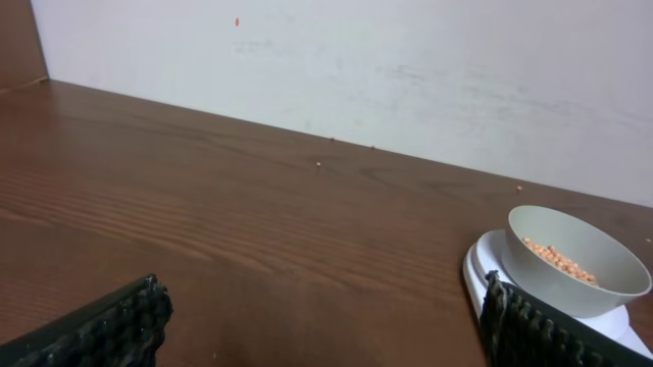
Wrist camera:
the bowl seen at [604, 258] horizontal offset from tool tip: 274 mm right.
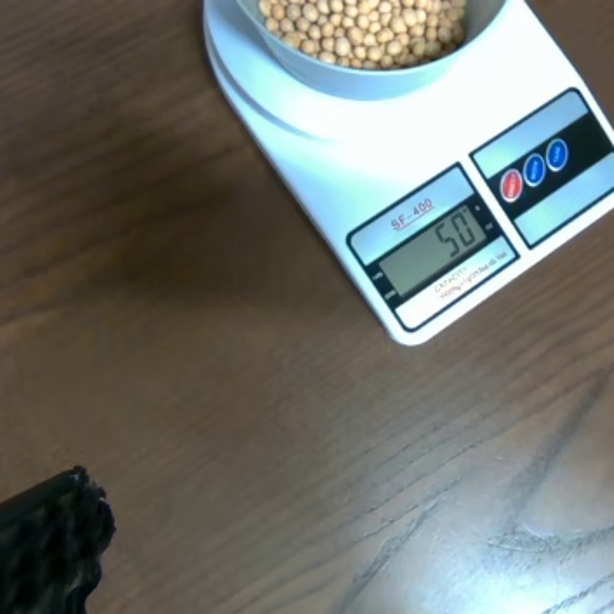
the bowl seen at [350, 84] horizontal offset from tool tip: 11 mm left.
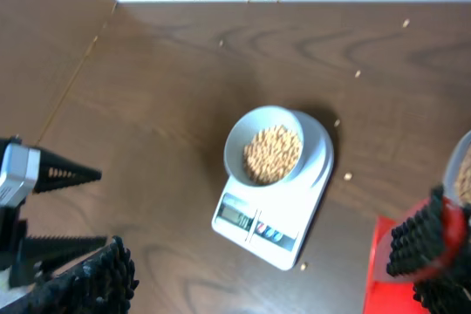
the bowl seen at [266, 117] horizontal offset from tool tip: 6 mm right.
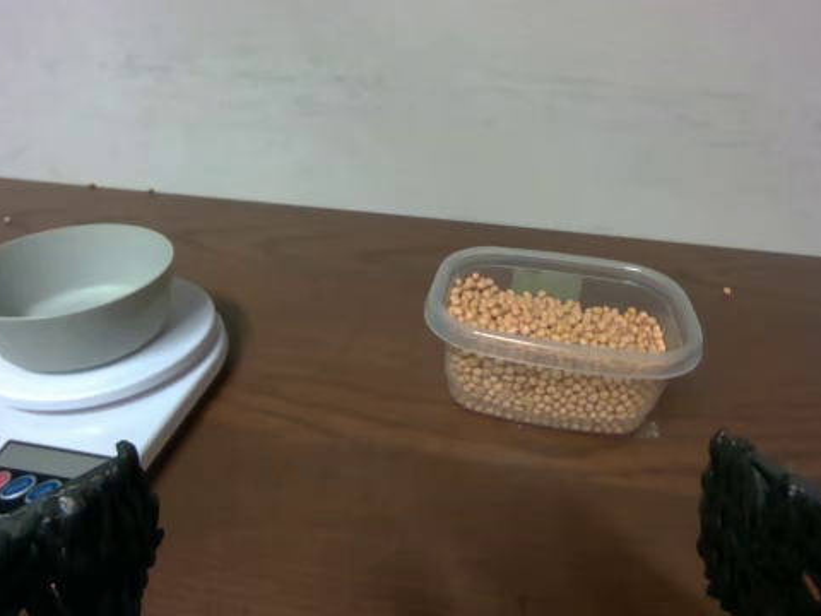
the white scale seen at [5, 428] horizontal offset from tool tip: 223 mm left.
